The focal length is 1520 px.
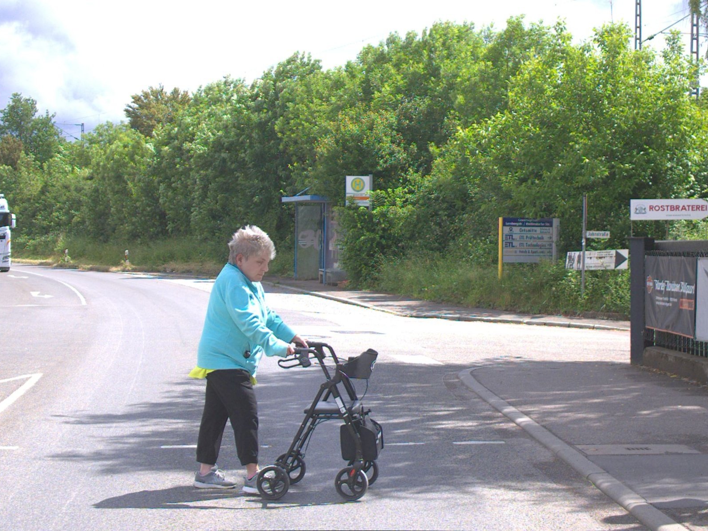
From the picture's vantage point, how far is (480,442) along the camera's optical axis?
36.6 feet

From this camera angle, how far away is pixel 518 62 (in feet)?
134

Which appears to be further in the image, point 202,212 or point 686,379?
point 202,212

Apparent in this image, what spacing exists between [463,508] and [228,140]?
56.2 meters

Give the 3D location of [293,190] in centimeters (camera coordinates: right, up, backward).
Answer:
(-246, 303, -6170)

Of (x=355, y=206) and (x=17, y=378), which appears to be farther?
(x=355, y=206)

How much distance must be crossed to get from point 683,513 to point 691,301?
25.9ft

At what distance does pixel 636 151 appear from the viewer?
119 ft

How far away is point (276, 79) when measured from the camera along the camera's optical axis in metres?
64.9

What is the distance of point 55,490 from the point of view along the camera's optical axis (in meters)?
9.17

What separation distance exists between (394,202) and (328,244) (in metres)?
7.24

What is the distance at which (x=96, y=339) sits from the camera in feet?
75.7

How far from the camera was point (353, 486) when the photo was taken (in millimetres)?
8589

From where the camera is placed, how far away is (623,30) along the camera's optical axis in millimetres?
36644

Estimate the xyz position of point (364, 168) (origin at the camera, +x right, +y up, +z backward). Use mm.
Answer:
(325, 2941, -46233)

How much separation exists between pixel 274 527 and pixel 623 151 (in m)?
28.4

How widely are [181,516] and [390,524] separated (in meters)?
1.16

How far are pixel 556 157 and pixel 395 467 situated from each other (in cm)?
2728

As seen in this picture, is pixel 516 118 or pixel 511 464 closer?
pixel 511 464

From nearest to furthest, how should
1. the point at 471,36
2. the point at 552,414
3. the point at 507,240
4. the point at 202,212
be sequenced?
1. the point at 552,414
2. the point at 507,240
3. the point at 471,36
4. the point at 202,212

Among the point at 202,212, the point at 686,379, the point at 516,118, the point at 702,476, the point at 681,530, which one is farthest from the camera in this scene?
the point at 202,212

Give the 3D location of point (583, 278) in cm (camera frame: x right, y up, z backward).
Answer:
(514, -28, -3407)

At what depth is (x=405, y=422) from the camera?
12.3 m
